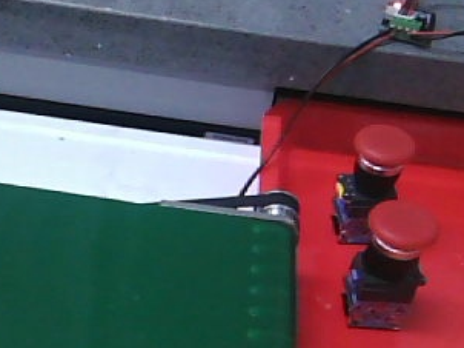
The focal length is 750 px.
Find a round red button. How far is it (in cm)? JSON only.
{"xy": [380, 143], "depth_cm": 46.6}
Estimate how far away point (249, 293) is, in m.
0.38
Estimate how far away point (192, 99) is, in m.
0.57
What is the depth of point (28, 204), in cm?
41.3
